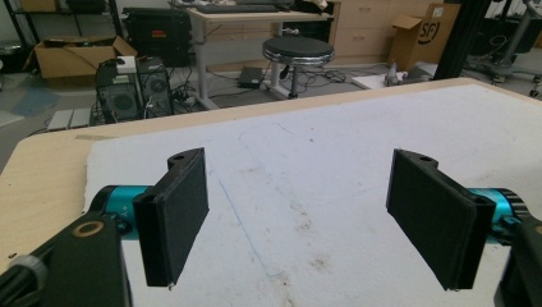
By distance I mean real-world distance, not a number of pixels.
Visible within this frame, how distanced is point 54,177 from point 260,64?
91.63 inches

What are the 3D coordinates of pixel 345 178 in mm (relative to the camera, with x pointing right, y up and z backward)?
(87, -29, -323)

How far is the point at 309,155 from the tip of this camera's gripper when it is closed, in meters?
0.249

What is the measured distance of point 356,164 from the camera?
13.67 inches

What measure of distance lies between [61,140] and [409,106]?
0.568 m

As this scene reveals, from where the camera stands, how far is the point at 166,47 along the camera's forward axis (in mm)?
2522

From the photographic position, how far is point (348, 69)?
2.894 metres

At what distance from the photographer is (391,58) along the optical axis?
3.068 m

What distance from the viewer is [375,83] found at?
2.510m

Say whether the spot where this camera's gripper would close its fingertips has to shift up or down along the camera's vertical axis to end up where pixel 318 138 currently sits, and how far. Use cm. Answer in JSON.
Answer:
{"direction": "up", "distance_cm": 2.8}

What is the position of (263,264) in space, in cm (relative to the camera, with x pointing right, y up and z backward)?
(-0.6, -8.9, -22.3)

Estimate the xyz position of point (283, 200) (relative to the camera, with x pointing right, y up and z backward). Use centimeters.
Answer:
(1.2, -4.8, -28.7)

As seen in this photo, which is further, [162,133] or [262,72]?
[262,72]

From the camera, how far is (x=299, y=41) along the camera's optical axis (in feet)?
4.154

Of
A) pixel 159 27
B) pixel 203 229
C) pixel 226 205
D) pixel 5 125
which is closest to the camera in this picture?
pixel 203 229

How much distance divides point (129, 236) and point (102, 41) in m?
2.721

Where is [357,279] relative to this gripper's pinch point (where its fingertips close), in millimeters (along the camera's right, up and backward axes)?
(58, -91, -102)

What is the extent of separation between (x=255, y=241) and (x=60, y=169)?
258mm

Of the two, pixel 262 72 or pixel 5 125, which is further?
pixel 262 72

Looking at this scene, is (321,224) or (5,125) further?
(5,125)

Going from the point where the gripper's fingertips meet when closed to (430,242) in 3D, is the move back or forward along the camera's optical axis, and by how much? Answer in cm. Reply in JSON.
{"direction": "back", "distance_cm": 3.4}

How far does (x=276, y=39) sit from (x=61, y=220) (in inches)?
46.85

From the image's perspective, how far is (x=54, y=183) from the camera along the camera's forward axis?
30.6 centimetres

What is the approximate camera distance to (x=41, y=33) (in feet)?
7.746

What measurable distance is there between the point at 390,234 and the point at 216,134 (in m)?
0.251

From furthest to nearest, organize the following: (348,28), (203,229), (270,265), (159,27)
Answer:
(348,28) > (159,27) > (203,229) > (270,265)

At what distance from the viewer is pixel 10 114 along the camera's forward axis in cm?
175.7
